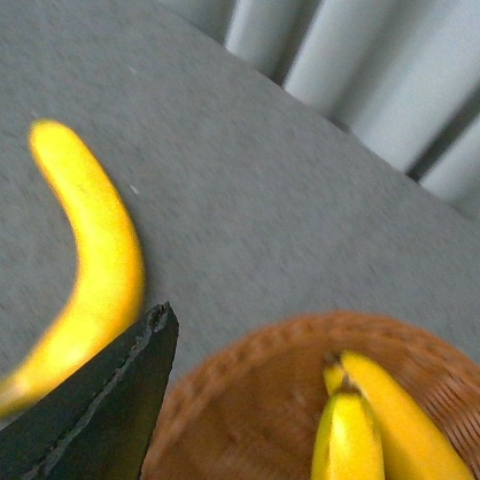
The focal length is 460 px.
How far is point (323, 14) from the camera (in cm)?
41.1
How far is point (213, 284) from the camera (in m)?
0.319
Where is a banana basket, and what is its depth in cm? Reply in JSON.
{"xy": [238, 419], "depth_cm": 25.8}
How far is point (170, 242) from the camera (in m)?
0.327
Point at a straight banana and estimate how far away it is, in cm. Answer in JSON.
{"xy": [348, 451], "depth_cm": 22.2}
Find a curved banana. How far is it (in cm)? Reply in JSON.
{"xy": [103, 307], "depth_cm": 25.3}
